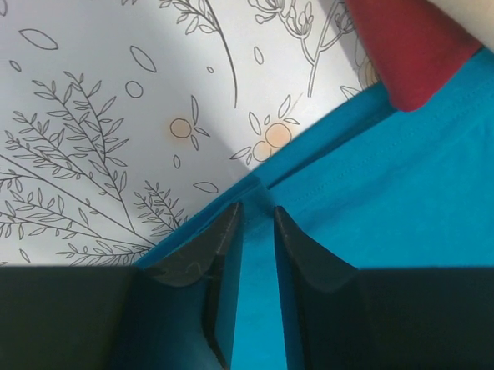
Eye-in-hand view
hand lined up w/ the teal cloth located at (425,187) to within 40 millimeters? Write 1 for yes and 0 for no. 0
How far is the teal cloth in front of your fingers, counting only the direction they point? 31 millimeters.
